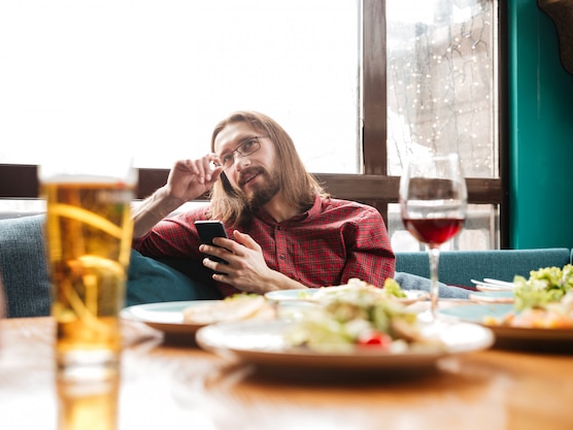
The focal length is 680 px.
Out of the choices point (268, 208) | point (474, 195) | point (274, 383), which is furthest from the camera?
point (474, 195)

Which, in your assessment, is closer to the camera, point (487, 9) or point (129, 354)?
point (129, 354)

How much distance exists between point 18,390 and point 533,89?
387 centimetres

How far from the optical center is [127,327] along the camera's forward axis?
97 cm

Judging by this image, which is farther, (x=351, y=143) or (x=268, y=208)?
(x=351, y=143)

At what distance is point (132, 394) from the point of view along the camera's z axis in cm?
56

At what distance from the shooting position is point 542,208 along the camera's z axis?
3956 mm

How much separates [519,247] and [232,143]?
2.12 meters

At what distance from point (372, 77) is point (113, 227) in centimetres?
311

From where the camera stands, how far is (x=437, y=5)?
12.6ft

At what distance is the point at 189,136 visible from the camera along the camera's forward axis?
10.4ft

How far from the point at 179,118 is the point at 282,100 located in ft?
1.84

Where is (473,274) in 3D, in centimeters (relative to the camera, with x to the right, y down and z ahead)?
(85, 27, 309)

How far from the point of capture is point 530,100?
3943 mm

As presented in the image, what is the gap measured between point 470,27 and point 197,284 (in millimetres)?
2483

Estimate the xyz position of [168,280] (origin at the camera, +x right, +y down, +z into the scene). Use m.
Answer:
(-0.38, 0.21, 2.17)

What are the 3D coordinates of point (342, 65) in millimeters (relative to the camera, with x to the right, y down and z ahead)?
(292, -777, 3540)

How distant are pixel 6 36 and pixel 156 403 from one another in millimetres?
2714

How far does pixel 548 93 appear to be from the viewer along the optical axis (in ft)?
13.1

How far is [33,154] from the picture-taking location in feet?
9.46

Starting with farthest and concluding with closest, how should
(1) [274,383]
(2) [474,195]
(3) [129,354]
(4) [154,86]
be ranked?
(2) [474,195] → (4) [154,86] → (3) [129,354] → (1) [274,383]

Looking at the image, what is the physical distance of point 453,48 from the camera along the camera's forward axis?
3.85 m
